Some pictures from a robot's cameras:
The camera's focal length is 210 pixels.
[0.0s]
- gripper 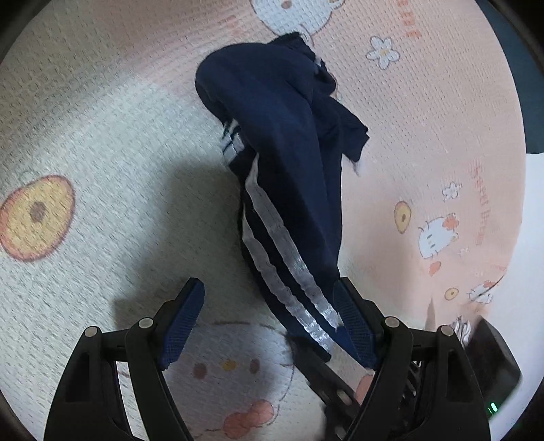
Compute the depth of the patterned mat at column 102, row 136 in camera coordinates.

8.8cm

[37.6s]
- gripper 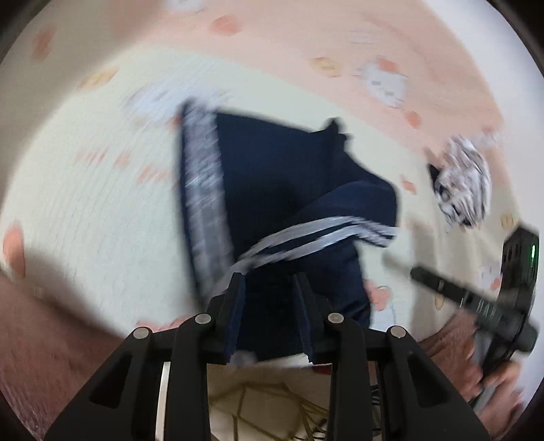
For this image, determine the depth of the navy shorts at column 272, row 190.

20.6cm

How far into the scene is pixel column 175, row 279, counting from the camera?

14.6cm

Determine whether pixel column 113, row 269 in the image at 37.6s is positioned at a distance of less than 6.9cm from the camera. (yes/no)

no

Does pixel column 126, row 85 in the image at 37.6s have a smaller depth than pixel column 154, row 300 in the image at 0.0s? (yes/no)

no

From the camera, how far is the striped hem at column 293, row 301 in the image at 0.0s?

13.3cm

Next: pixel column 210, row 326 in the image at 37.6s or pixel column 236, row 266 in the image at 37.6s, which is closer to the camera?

pixel column 210, row 326 in the image at 37.6s

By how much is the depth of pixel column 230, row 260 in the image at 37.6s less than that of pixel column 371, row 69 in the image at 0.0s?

3.1cm

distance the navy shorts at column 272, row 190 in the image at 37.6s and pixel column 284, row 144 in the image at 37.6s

6.9cm

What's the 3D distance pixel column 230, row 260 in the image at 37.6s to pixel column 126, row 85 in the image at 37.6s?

27.7cm

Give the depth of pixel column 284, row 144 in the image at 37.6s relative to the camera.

23.4cm

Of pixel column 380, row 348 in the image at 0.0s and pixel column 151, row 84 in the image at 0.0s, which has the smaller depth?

pixel column 380, row 348 in the image at 0.0s

